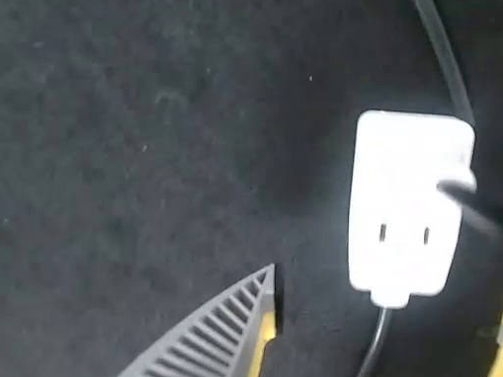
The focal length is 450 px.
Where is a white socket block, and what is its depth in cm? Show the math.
Position in the image: (408, 210)
Opposite edges: (350, 205), (460, 215)
Apparent size = √((460 − 350)² + (215 − 205)²) = 110 px
Real size ≈ 3.0 cm
Distance = focal length × real size / apparent size = 450 × 3.0 / 110 = 12.3 cm
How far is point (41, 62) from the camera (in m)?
0.134
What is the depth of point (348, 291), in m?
0.152
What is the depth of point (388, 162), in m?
0.120
